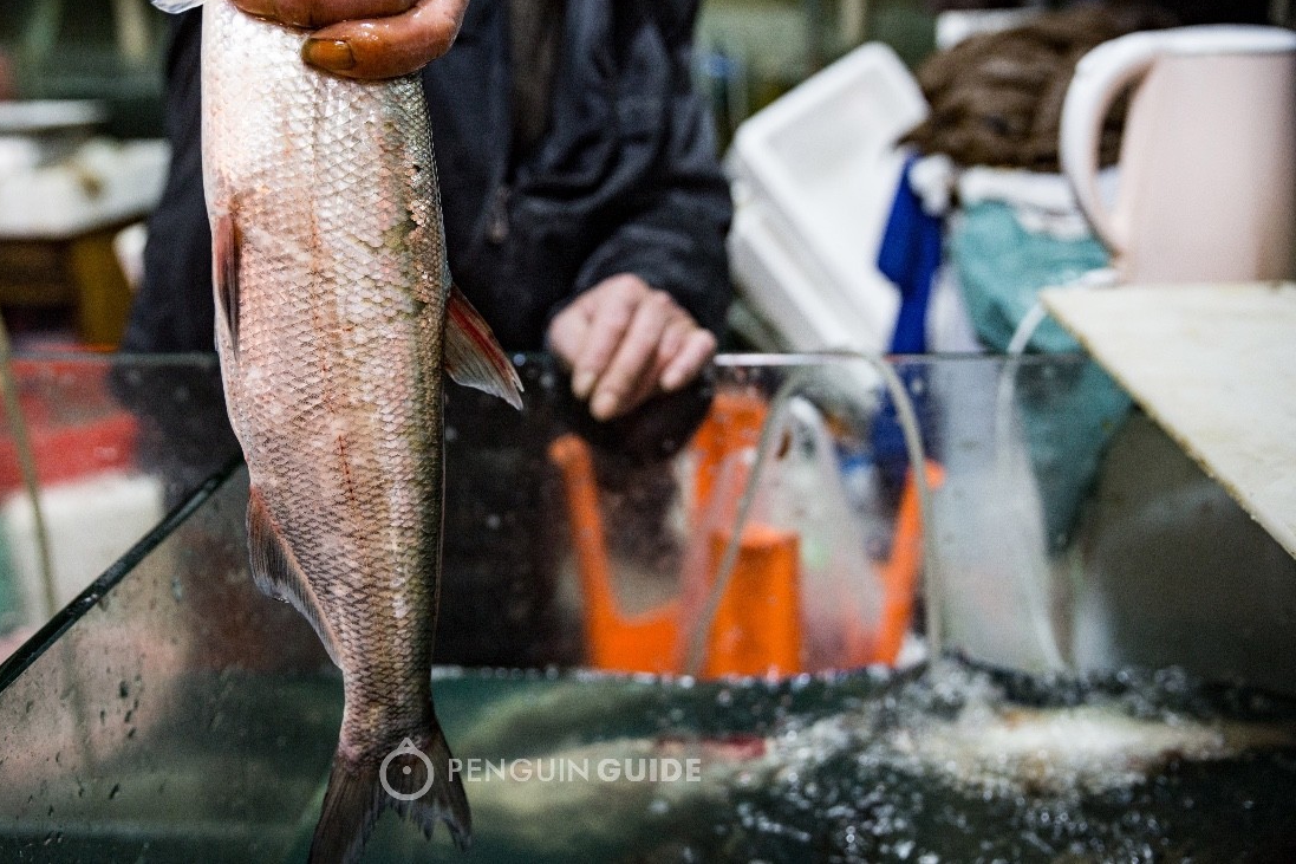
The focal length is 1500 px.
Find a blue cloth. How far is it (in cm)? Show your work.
Location: (911, 261)
Endpoints: (909, 157), (912, 352)
Apparent size = sqrt((912 - 909)^2 + (352 - 157)^2) = 195 px
Actual size ≈ 21.6 cm
Distance from the camera = focal length * actual size / apparent size = 1500 * 21.6 / 195 = 166.2 cm
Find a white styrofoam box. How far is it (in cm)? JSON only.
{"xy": [8, 199], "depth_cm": 217.9}
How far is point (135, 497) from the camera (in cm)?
114.0
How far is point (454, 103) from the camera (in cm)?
111.2
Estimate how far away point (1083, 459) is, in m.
1.080
